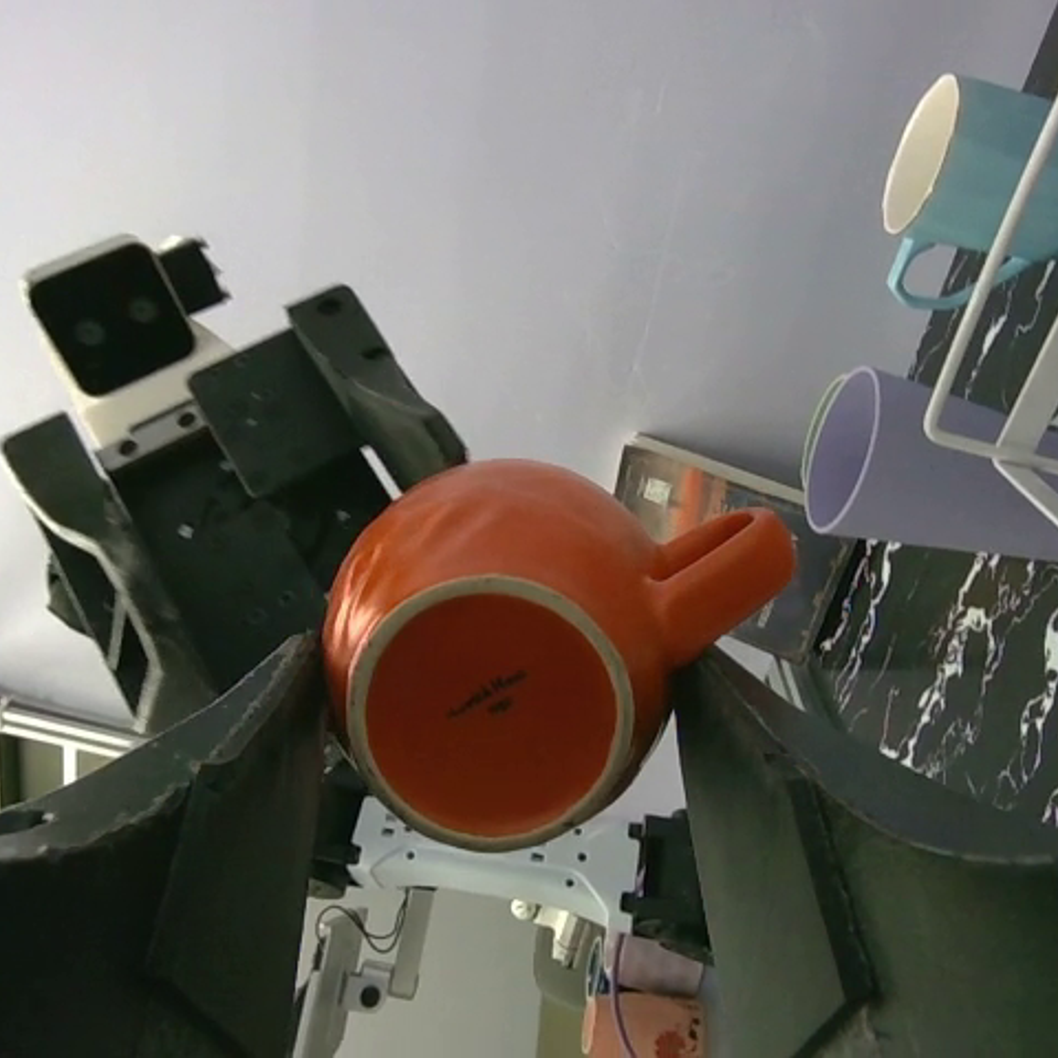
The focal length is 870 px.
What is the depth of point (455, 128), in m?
0.69
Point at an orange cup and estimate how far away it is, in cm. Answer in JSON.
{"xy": [512, 627], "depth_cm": 11.4}
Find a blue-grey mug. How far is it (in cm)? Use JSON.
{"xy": [973, 131], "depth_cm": 42.7}
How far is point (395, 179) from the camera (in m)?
0.71
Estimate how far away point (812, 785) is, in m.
0.08
